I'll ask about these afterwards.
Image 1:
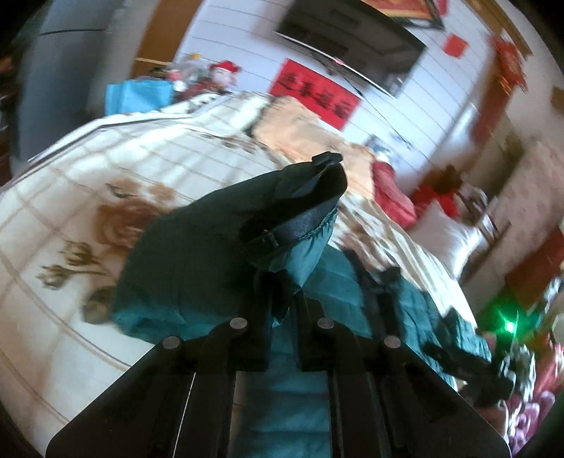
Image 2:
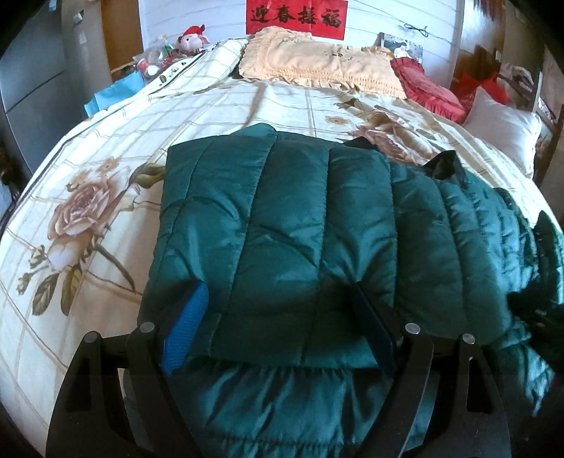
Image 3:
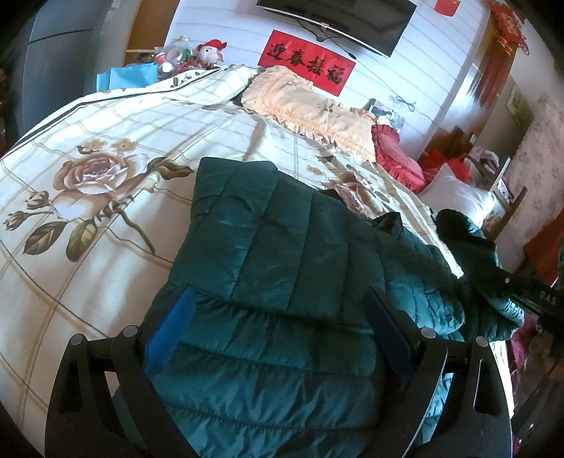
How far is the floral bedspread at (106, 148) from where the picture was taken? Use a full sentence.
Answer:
The range from the camera to the floral bedspread at (106, 148) is 0.271 m.
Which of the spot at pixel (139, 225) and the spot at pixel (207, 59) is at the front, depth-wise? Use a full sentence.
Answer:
In the comparison between the spot at pixel (139, 225) and the spot at pixel (207, 59), the closer to the camera is the spot at pixel (139, 225).
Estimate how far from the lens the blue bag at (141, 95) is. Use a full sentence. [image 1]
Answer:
The distance from the camera to the blue bag at (141, 95) is 0.600 m.
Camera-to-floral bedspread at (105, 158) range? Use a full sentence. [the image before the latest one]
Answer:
The floral bedspread at (105, 158) lies at roughly 0.277 m from the camera.
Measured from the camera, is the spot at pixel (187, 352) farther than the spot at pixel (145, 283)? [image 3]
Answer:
No.
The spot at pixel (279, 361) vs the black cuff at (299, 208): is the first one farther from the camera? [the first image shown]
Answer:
Yes.
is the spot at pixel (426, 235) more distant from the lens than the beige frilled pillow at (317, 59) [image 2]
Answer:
No.
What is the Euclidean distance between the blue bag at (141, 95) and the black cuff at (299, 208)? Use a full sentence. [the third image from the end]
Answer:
The black cuff at (299, 208) lies at a distance from the blue bag at (141, 95) of about 0.911 m.
